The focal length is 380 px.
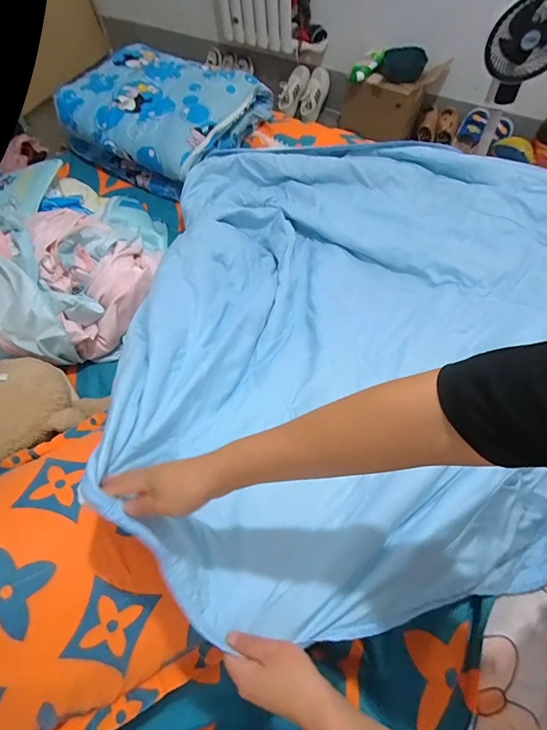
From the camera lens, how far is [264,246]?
3.267ft

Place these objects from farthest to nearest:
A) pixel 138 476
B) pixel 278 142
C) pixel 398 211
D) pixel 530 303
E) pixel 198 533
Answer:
pixel 278 142
pixel 398 211
pixel 530 303
pixel 198 533
pixel 138 476

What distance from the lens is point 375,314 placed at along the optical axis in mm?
867

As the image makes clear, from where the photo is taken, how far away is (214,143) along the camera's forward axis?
1.100 m

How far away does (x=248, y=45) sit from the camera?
6.678ft

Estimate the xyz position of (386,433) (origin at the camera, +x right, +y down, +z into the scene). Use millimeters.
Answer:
(83, 50, 276)

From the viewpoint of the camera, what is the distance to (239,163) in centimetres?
107.4

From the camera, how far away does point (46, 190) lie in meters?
1.041

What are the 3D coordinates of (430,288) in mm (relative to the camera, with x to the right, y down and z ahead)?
(378, -184, 906)

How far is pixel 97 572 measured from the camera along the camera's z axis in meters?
0.506

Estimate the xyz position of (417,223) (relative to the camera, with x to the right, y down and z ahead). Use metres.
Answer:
(0.385, -0.380, 1.010)

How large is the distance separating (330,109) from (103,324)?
1.988 metres

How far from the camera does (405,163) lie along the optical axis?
1.089 m

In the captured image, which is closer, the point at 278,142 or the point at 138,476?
the point at 138,476

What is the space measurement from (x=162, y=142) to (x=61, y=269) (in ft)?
1.555

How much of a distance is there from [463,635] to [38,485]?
689mm

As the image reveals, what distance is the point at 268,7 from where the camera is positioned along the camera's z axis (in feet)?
5.963

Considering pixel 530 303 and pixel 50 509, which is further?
pixel 530 303

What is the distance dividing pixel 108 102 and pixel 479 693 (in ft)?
5.111

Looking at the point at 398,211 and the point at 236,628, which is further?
the point at 398,211

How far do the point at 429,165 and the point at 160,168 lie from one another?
0.771 m

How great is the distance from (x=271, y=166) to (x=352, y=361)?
65.4 centimetres

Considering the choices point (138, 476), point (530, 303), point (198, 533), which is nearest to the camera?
point (138, 476)
